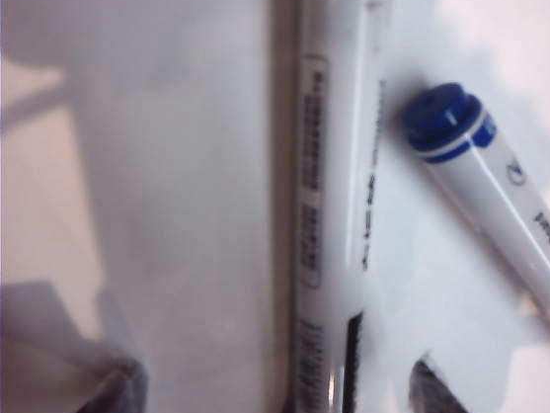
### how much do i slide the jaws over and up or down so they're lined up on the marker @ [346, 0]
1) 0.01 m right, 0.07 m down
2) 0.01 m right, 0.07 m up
2) 0.01 m right, 0.07 m up

